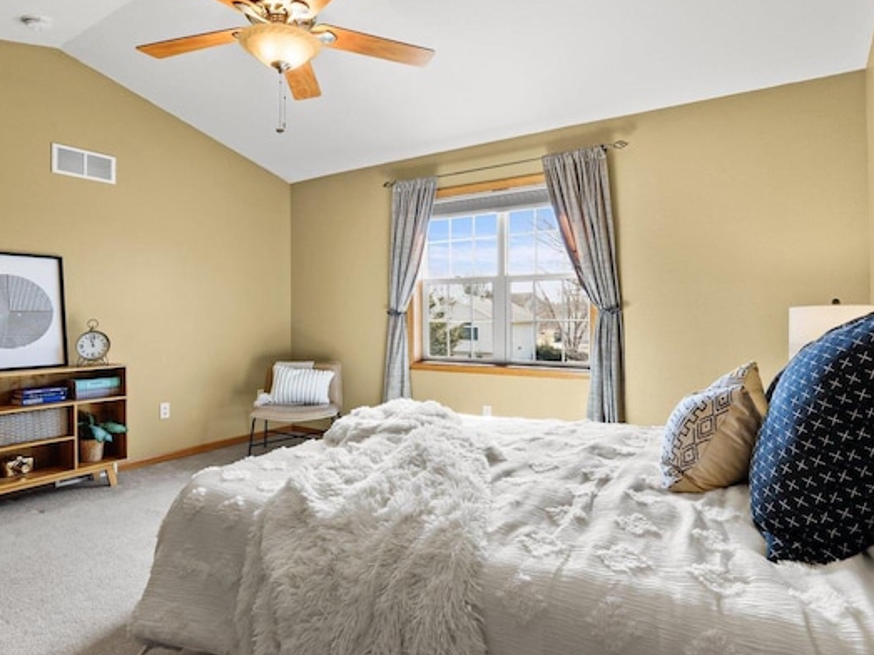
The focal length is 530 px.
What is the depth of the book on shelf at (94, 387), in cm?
353.4
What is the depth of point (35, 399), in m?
3.260
